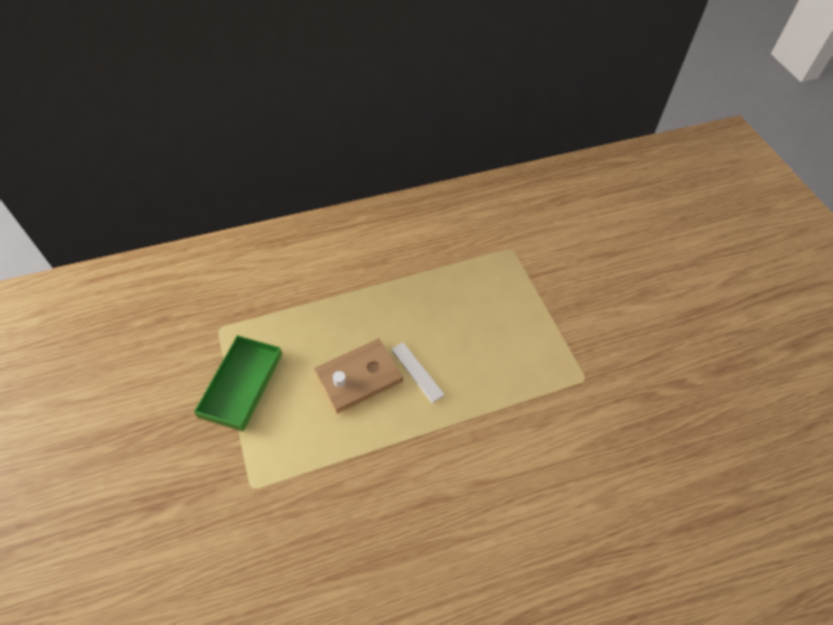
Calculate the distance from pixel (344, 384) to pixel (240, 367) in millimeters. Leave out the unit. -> 146
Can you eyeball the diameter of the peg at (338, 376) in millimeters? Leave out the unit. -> 15
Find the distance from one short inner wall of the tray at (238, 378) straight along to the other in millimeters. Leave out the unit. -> 116
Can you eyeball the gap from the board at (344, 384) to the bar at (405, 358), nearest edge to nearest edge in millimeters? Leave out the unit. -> 8
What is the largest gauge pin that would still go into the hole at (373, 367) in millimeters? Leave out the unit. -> 18
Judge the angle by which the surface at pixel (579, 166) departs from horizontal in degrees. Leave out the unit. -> 0
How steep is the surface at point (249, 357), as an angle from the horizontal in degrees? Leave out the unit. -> 0
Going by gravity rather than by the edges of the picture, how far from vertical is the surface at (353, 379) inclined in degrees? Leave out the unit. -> 90
